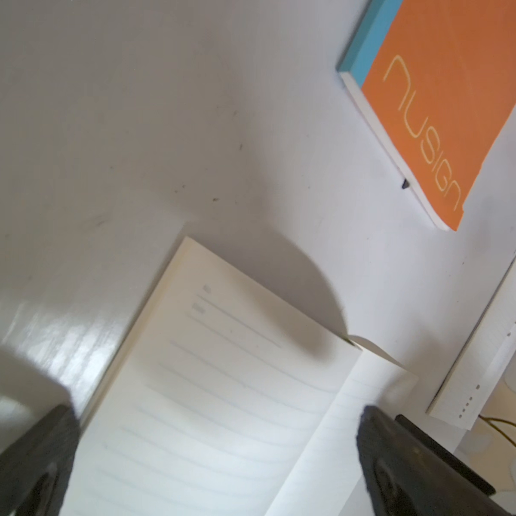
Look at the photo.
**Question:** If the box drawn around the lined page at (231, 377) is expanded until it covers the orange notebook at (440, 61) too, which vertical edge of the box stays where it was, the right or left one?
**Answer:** Left

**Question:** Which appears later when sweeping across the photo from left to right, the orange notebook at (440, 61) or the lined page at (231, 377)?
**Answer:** The orange notebook

